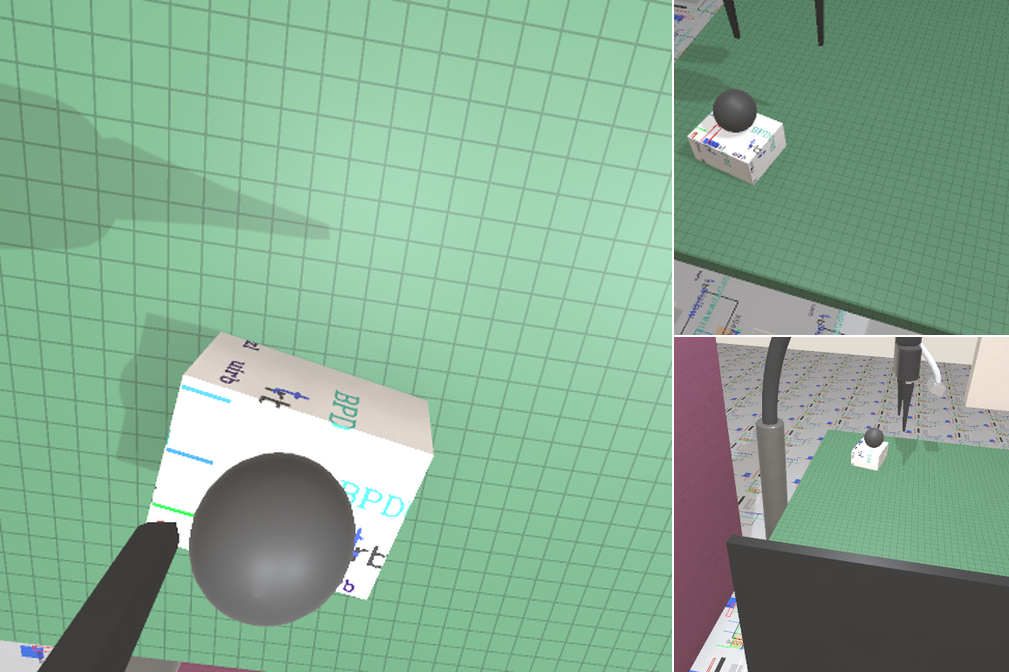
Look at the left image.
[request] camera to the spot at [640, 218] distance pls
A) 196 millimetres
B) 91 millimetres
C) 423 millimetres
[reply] A) 196 millimetres
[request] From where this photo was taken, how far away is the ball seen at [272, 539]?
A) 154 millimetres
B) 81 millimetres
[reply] A) 154 millimetres
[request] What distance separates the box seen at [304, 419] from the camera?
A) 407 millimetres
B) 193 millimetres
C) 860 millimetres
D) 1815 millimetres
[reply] B) 193 millimetres
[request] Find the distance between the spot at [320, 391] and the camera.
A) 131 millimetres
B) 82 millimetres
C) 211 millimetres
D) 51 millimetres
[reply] C) 211 millimetres
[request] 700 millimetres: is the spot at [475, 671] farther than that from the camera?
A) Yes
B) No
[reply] B) No
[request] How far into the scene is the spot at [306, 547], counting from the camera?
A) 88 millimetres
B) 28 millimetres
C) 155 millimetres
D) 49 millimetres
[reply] C) 155 millimetres
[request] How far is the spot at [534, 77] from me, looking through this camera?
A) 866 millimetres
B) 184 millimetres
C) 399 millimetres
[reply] B) 184 millimetres
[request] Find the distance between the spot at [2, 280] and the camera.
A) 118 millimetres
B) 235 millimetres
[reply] B) 235 millimetres
